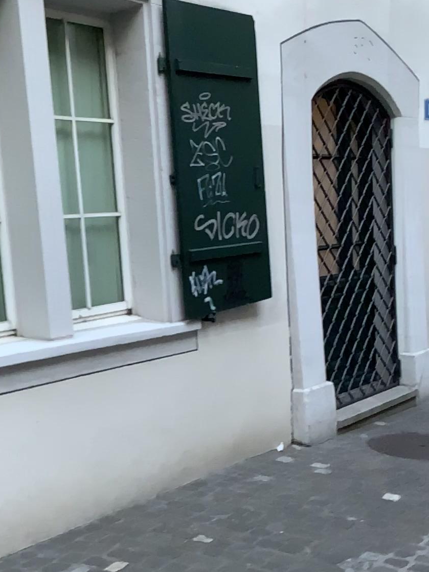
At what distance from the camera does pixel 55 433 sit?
3.77 meters

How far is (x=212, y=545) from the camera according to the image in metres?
3.56

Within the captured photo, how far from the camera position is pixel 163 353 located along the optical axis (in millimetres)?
4363

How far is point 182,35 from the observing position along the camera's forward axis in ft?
14.6

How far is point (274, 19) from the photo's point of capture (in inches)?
199

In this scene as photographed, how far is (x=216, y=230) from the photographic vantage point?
4654mm

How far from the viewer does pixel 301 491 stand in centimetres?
432

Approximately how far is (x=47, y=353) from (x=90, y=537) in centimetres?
87

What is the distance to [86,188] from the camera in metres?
4.39

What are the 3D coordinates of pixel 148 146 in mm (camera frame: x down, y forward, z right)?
(-741, 4360, -356)

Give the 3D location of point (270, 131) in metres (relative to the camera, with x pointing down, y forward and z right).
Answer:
(-0.94, 5.05, 0.34)

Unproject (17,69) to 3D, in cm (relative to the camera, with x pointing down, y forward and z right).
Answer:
(-99, 372, -90)

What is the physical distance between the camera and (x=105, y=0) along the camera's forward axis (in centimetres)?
425
